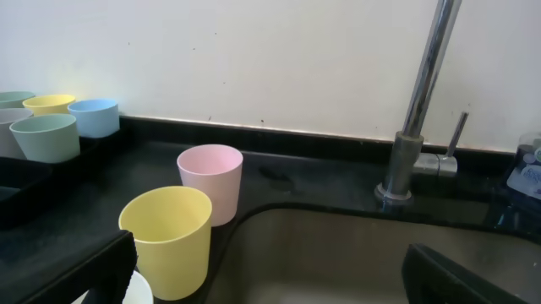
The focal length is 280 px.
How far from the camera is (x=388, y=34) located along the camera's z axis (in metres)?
0.425

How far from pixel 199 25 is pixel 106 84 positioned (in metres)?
0.223

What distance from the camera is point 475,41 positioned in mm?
417

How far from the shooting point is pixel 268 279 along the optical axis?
293 mm

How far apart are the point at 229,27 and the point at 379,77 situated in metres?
0.260

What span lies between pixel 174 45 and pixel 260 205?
0.315 meters

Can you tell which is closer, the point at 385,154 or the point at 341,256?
the point at 341,256

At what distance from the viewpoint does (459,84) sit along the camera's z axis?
44.6 cm

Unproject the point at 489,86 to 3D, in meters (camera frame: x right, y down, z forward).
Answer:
(0.355, -0.110, 0.441)

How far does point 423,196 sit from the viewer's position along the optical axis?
16.68 inches

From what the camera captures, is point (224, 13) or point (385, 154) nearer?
point (224, 13)

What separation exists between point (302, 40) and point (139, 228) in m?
0.361

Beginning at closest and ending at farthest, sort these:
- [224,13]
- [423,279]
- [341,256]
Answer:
[423,279], [341,256], [224,13]

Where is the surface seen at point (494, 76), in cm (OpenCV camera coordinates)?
(35.7, -12.4, 43.4)

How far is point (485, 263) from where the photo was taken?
321mm

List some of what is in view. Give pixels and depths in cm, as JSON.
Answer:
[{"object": "chrome tap", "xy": [423, 100], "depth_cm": 35.2}]

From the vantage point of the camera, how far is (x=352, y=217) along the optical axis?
0.382 meters

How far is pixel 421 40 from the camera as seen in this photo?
1.386 ft
